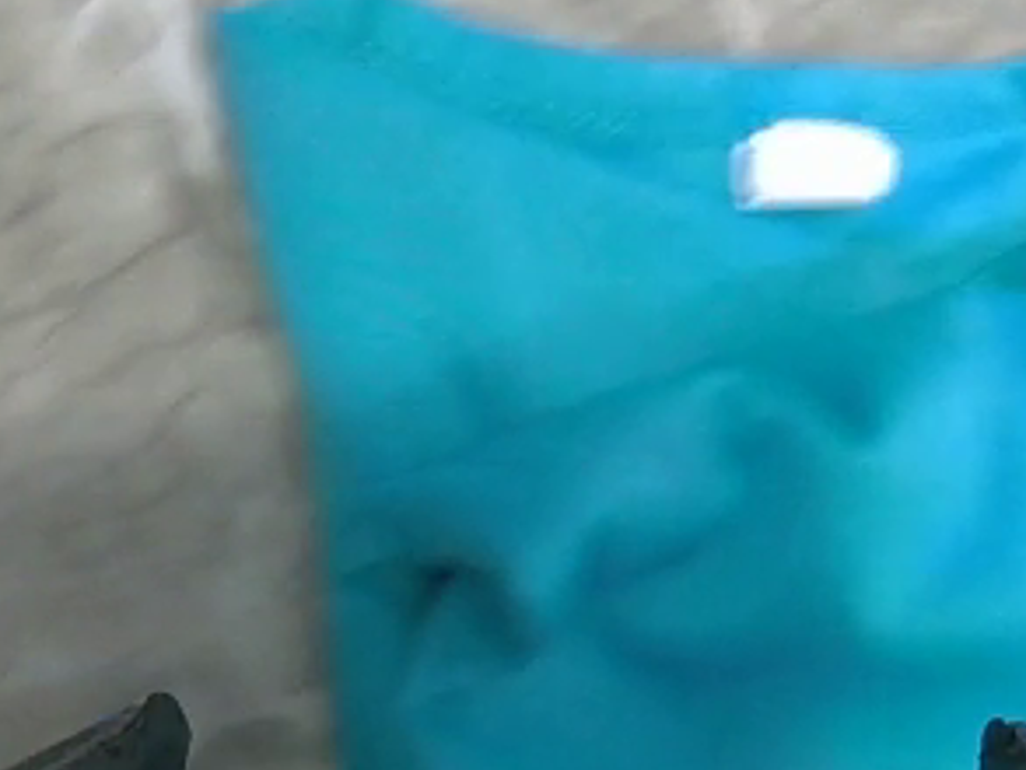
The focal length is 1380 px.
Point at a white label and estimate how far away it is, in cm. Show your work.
Position in the image: (796, 162)
Opposite edges: (815, 120), (815, 208)
Apparent size = 208 - 120 = 88 px
Real size ≈ 1.5 cm
Depth = focal length * real size / apparent size = 1380 * 1.5 / 88 = 23.5 cm
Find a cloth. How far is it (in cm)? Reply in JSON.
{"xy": [719, 505], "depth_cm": 17.3}
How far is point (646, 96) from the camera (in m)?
0.220
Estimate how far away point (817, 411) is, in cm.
17.7
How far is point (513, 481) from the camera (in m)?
0.158
